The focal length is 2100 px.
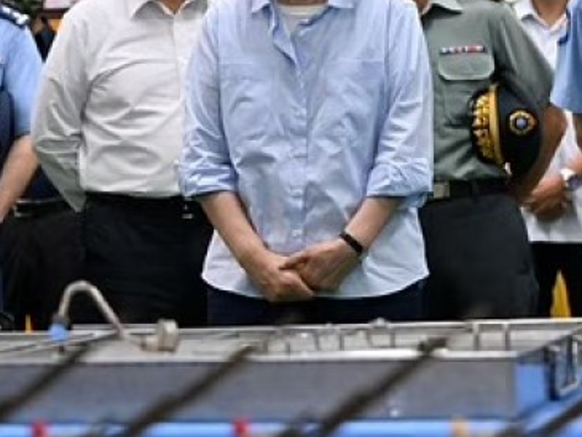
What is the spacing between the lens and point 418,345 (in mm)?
2684

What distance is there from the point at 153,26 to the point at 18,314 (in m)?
1.26

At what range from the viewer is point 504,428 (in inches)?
83.3

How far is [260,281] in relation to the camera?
11.8 feet

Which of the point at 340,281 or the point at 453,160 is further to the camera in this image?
the point at 453,160

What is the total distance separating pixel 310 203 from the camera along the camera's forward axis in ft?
12.0

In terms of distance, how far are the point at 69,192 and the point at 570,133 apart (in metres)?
1.86

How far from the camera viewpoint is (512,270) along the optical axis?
4918 millimetres

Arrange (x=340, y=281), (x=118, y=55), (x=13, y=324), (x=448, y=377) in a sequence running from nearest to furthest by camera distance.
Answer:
(x=448, y=377) < (x=340, y=281) < (x=118, y=55) < (x=13, y=324)

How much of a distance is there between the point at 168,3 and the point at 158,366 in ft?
7.45

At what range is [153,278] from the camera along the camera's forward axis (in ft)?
14.8

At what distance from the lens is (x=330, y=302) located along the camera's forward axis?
3.66 metres

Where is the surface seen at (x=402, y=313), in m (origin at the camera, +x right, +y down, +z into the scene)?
(0.20, 0.17, 3.75)

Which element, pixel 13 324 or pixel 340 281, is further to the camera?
pixel 13 324

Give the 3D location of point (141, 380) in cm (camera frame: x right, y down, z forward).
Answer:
(-18, 19, 254)

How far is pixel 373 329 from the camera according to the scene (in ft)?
9.49

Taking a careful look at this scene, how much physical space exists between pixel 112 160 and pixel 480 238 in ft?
2.92

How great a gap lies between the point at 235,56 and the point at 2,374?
1252 millimetres

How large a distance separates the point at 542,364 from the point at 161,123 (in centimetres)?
209

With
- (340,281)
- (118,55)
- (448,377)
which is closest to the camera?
(448,377)

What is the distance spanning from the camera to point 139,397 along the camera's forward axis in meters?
2.54

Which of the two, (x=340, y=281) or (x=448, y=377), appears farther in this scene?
(x=340, y=281)

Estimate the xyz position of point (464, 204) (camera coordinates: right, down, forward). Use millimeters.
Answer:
(405, -31, 4871)
